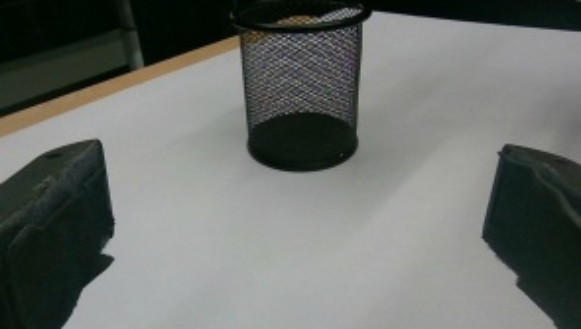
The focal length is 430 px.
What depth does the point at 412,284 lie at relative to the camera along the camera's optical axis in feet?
0.687

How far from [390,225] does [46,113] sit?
1.237ft

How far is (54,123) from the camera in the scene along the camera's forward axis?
381mm

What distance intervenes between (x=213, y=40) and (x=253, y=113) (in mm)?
2550

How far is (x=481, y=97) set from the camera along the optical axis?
39.8 cm

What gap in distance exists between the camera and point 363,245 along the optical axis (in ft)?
0.769

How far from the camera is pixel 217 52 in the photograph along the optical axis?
2.018ft

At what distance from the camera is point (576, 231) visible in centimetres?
7.8

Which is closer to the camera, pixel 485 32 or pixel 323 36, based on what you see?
pixel 323 36

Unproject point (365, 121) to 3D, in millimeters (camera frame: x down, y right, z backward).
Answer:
(-36, 62, -362)

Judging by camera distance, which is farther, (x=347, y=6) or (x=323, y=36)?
(x=347, y=6)

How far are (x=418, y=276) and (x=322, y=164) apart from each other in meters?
0.110

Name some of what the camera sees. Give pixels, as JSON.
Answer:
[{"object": "mesh cup", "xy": [302, 81]}]

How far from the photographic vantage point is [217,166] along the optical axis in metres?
0.308

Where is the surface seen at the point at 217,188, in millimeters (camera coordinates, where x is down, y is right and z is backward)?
(16, -49, -285)

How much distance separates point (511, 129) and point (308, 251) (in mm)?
211

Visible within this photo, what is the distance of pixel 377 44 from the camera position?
1.788 ft
